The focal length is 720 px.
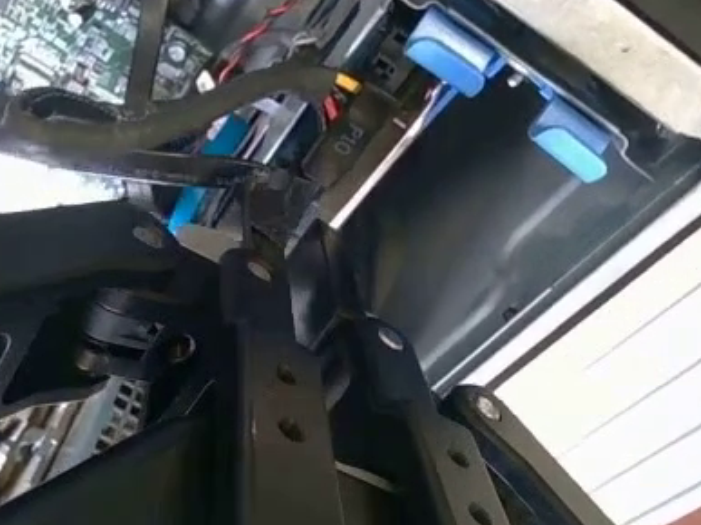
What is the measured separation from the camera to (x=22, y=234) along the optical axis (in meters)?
0.09

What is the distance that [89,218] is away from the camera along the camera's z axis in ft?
0.34

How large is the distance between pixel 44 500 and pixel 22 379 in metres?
0.04

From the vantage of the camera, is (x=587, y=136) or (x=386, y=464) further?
(x=587, y=136)

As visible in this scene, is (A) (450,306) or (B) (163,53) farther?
(B) (163,53)

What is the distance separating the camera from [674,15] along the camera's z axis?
123 millimetres

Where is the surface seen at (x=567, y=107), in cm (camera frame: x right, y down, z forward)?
(4.3, -3.1, 14.9)

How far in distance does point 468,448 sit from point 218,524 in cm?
4.0

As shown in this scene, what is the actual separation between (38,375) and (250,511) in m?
0.05

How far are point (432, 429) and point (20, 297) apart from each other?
0.06 m

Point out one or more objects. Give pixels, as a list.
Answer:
- black disk wire (48, 127)

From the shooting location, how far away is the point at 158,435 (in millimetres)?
82

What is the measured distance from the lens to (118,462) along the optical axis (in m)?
0.07

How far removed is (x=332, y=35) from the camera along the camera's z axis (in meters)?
0.17

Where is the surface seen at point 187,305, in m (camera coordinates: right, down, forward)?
(-0.025, 0.006, 0.106)

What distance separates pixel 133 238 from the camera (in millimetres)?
106

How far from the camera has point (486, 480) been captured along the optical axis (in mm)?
92

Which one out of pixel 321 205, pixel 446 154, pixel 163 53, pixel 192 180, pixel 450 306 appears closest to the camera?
pixel 192 180
